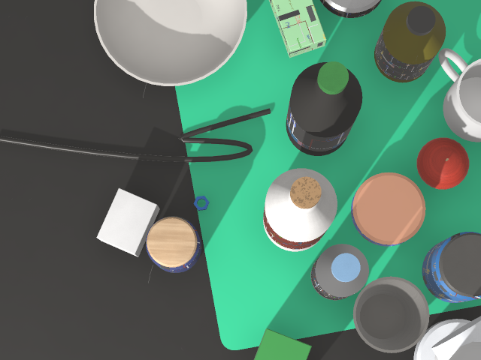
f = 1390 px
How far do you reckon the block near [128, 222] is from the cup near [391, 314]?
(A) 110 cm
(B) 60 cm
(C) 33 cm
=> C
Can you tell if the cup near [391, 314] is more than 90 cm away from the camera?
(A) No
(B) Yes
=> B
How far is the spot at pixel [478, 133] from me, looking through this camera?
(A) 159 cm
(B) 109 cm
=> A
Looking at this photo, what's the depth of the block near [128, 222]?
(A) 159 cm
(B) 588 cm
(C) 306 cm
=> A
